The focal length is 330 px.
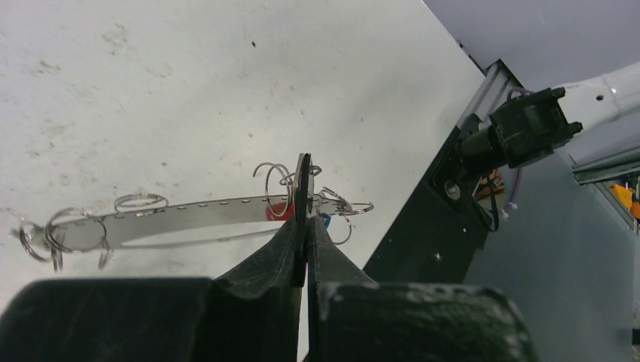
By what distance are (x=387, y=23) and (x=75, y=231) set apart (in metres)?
0.52

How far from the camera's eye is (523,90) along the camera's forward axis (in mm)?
679

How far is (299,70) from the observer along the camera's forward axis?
41.8 cm

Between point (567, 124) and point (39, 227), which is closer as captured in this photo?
point (39, 227)

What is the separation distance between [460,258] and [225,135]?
0.34 m

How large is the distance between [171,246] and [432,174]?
1.170 feet

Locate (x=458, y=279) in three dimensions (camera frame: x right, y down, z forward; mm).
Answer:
(186, 125, 430)

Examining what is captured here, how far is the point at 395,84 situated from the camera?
0.50 metres

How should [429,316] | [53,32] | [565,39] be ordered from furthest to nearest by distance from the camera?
[565,39], [53,32], [429,316]

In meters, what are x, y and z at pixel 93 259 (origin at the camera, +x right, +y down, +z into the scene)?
(-0.177, 0.059, 0.256)

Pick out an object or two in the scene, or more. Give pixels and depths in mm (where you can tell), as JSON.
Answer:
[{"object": "table", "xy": [151, 91], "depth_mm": 321}, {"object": "plastic-headed red key", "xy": [277, 211]}, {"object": "keyring", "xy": [141, 202]}]

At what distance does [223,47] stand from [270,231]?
0.22 metres

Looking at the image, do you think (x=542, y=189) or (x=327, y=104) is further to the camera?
(x=542, y=189)

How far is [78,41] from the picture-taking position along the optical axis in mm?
303

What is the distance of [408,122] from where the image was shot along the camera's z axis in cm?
48.7

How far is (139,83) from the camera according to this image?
31.8 cm

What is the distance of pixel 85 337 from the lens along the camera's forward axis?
3.0 centimetres

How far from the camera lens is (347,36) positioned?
0.48m
